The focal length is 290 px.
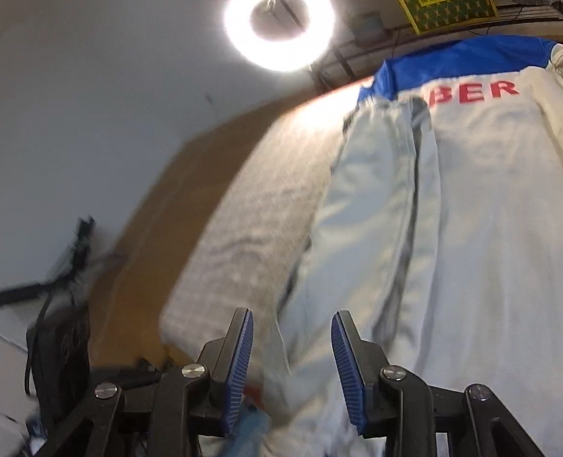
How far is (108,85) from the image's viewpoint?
6.214 ft

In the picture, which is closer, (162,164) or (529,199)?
(529,199)

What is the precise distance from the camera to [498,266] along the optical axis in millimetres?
208

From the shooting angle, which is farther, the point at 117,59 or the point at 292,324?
the point at 117,59

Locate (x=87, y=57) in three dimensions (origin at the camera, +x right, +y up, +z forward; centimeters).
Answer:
(-159.0, 140.7, 172.1)

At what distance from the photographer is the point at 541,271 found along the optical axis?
0.584 feet

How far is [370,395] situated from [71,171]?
7.621 ft

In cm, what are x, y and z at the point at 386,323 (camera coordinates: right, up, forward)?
(9.3, -8.4, 24.1)

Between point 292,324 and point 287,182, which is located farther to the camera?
point 287,182

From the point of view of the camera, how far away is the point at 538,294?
0.17 m

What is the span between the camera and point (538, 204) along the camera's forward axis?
0.21m

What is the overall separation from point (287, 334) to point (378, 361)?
23.7cm

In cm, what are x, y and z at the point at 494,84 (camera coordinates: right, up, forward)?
(34.1, 23.6, 34.1)

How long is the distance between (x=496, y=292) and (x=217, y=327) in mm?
397

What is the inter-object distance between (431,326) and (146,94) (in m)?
2.55

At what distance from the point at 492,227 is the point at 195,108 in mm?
2320

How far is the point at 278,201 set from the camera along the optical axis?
548 millimetres

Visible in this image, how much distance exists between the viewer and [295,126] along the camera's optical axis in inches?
27.39

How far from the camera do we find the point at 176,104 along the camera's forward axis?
7.023 ft

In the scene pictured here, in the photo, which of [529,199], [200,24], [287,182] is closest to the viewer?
[529,199]

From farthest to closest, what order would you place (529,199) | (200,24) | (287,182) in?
(200,24), (287,182), (529,199)

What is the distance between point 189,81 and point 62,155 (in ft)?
3.62

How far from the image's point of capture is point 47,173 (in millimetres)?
1590
